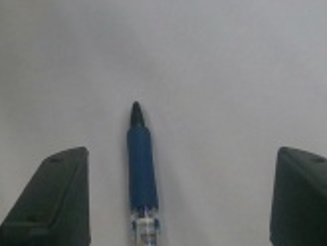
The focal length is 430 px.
When you look at this photo, can you tell me which of the two, point (x=296, y=42) or the pen near (x=141, y=242), is positioned farther away from the camera that took it?
Farther: point (x=296, y=42)
point (x=120, y=187) or point (x=315, y=231) nearer to camera
Going with point (x=315, y=231).
What is the distance between the camera and point (x=151, y=193)?
It's roughly 18.2 centimeters from the lens.
How far off is point (x=147, y=66) from whoever took this picture?
Somewhere near 22.9 centimeters.
what depth is point (x=123, y=84) at
Roughly 22.3 centimeters.
How far into the scene is point (x=284, y=3), counting from the camera?
I'd say 24.8 centimeters.
